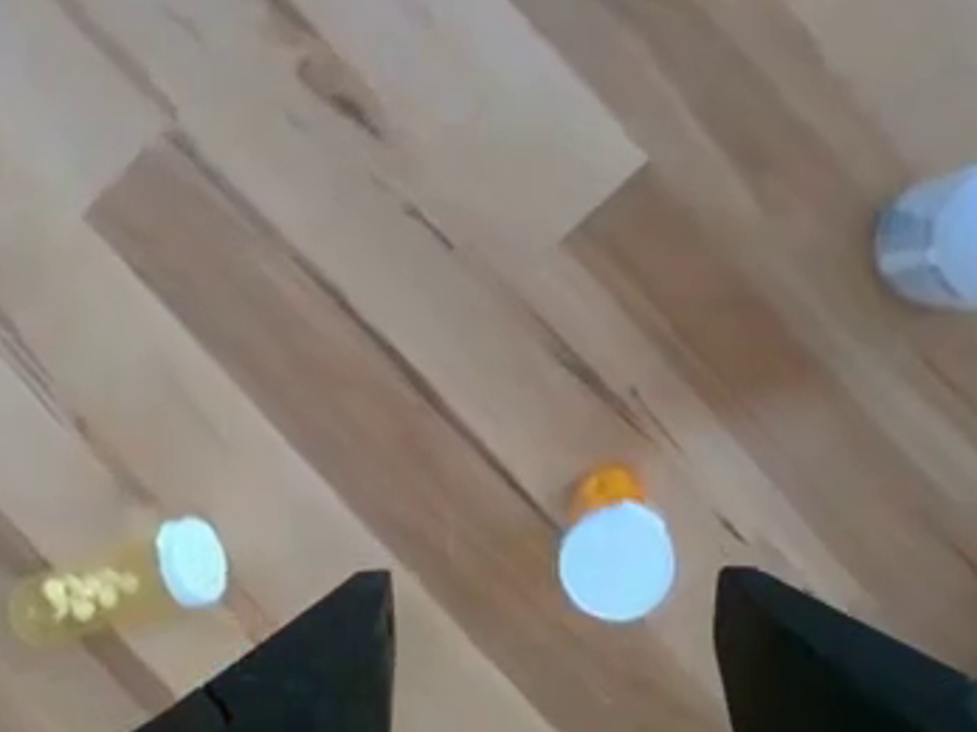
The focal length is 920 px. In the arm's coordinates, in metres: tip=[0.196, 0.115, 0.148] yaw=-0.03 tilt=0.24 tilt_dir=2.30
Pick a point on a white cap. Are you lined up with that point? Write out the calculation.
White cap: pixel (620, 558)
Spot straight below the gripper: (611, 411)
Error right in the image: about 0.005 m
Error up in the image: about -0.025 m
Image right, in the arm's axes = (cos(yaw), sin(yaw)) = (cos(-0.03), sin(-0.03)) = (1.000, -0.030)
Image up, in the arm's axes = (-sin(yaw), cos(yaw)) = (0.030, 1.000)
Move = error right * image right + error up * image up = 0.005 * (1.000, -0.030) + (-0.025) * (0.030, 1.000) = (0.004, -0.025) m
New position = tip + move = (0.196, 0.115) + (0.004, -0.025) = (0.200, 0.090) m
Length of the move = sqrt(0.004^2 + (-0.025)^2) = 0.025 m
Lined up (within 0.02 m)? 0.025 >= 0.02, so no
